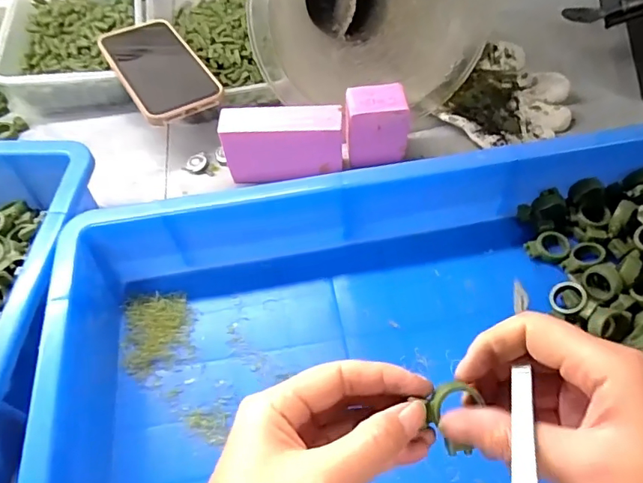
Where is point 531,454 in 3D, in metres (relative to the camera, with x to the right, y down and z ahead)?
(0.088, 0.090, 0.206)

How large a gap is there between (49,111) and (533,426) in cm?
55.6

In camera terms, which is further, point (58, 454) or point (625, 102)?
point (625, 102)

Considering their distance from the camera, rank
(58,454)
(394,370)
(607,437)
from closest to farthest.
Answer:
(607,437)
(394,370)
(58,454)

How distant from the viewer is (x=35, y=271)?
1.121 ft

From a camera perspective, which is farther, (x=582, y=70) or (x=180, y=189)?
(x=582, y=70)

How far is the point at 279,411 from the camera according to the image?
23.0 cm

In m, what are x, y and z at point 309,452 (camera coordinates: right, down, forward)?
(-0.005, 0.090, 0.210)

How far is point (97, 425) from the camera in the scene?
12.99 inches

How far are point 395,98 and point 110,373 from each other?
325 millimetres

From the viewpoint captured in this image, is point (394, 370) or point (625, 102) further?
point (625, 102)

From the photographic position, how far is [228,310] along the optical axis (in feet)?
1.311

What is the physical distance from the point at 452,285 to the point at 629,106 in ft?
1.052

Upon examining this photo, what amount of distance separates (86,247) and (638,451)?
349 mm

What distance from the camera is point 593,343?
0.218 metres

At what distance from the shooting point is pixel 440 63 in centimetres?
48.4

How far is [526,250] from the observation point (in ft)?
1.360

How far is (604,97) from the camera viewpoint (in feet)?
1.788

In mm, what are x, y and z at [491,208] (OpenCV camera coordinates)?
(149, -29, 429)

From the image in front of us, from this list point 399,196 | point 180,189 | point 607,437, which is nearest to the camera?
point 607,437

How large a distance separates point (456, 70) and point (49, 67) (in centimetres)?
44.4

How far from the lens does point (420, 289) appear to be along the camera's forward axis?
15.82 inches

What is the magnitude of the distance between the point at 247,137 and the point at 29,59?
0.309m
